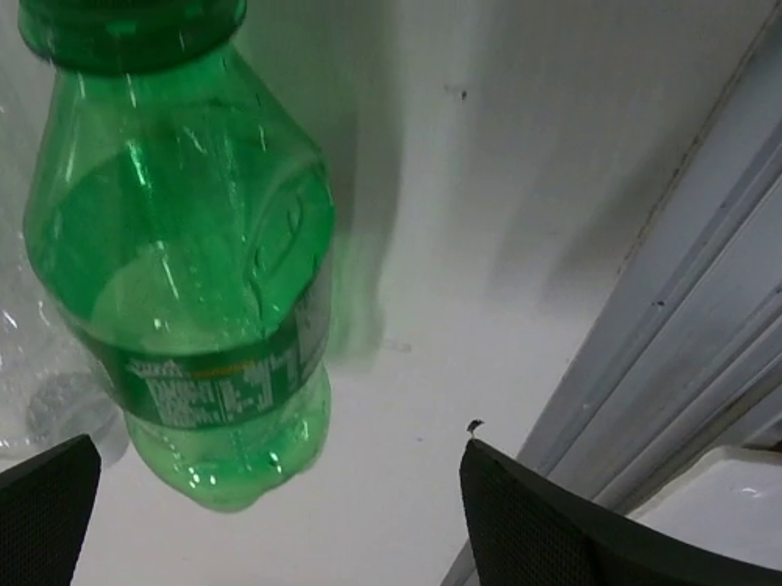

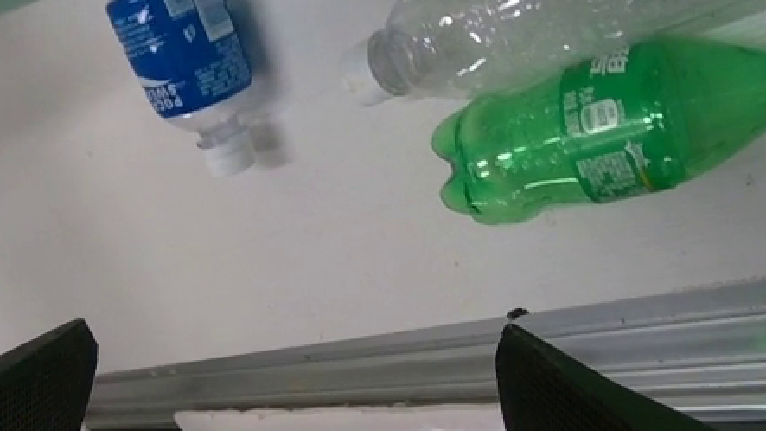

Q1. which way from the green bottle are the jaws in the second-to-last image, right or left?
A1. right

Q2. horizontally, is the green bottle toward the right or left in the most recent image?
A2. right

